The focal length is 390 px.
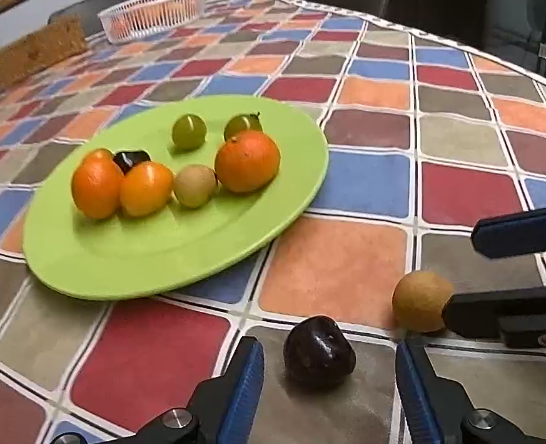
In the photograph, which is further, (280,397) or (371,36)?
(371,36)

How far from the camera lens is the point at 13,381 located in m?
0.161

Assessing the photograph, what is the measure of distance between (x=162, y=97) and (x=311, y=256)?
0.983 feet

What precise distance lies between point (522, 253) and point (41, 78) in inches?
33.89

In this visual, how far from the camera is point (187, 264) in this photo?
183mm

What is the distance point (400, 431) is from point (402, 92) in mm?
313

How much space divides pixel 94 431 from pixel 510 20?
1566 mm

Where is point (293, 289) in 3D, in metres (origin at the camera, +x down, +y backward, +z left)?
(0.033, -0.184, -0.009)

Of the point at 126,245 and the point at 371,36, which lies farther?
the point at 371,36

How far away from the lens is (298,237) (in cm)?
21.1

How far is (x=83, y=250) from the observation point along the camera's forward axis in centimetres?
21.4

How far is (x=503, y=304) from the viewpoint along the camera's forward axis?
0.326 feet

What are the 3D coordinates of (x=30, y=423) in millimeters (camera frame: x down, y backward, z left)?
(93, -143, 124)

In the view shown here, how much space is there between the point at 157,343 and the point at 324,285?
8.6 cm

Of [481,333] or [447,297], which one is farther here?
[447,297]

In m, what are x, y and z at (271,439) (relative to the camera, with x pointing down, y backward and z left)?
(0.083, -0.130, 0.003)

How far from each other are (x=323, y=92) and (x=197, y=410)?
32.8cm

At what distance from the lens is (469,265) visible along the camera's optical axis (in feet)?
0.587

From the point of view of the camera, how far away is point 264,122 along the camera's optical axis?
0.289 m

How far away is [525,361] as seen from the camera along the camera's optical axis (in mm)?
133

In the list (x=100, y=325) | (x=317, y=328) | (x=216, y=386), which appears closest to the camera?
(x=216, y=386)

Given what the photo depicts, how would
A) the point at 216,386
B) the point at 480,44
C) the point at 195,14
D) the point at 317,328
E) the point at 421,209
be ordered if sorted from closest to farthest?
1. the point at 216,386
2. the point at 317,328
3. the point at 421,209
4. the point at 195,14
5. the point at 480,44

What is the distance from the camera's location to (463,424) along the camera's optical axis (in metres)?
0.068
